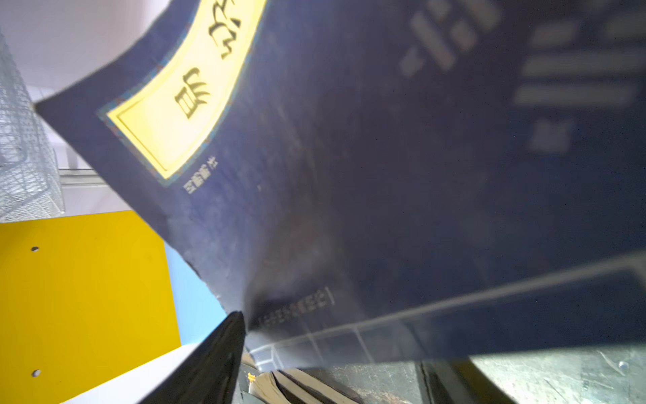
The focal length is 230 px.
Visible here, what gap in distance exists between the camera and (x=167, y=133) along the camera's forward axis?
0.311ft

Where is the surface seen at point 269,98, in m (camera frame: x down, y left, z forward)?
(-0.031, 0.019, 0.077)

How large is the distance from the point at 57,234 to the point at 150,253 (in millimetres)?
100

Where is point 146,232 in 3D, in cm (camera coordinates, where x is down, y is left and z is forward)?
(5.3, 27.1, 34.2)

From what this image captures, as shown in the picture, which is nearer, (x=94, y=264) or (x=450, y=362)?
(x=450, y=362)

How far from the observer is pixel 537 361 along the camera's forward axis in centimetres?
15.0

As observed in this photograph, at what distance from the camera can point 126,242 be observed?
322 millimetres

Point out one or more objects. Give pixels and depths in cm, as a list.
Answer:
- yellow label (158,138): 9.5 cm

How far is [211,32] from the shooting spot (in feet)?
0.274

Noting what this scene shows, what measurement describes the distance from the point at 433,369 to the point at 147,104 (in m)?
0.142

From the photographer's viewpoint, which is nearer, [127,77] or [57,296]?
[127,77]

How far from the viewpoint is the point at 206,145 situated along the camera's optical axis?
0.303 feet

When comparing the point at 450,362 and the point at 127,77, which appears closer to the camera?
the point at 450,362

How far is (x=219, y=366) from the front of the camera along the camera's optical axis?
7.6cm

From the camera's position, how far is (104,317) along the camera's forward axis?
279mm

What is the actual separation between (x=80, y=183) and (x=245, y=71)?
0.732m

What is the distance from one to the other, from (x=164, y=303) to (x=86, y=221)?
0.148 metres

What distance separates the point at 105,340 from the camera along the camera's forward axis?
0.890ft
